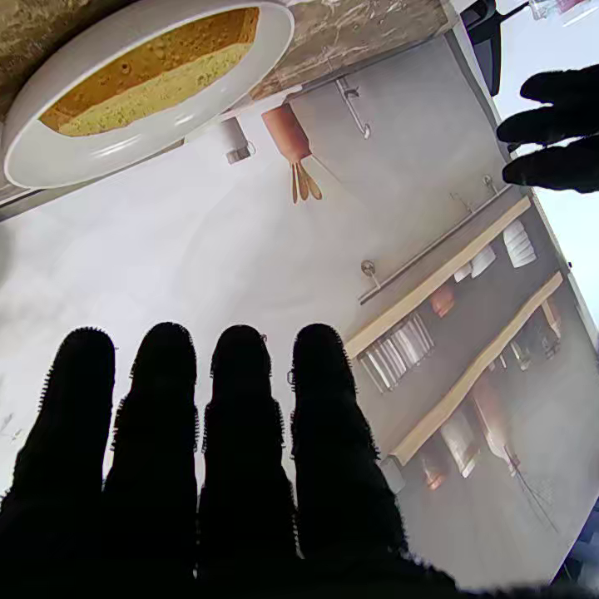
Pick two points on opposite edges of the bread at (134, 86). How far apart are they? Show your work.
Real span ~ 16.6 cm
Edges: (51, 128), (256, 26)
Span in the image = sqrt((256 - 51)**2 + (128 - 26)**2) = 229 px
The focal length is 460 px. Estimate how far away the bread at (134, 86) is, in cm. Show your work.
Depth = focal length * real span / span in the image = 460 * 16.6 / 229 = 33.3 cm
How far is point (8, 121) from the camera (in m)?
0.299
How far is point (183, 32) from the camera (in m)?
0.295
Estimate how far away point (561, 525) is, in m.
0.988
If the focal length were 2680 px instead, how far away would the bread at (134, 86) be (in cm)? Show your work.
Depth = focal length * real span / span in the image = 2680 * 16.6 / 229 = 194.3 cm
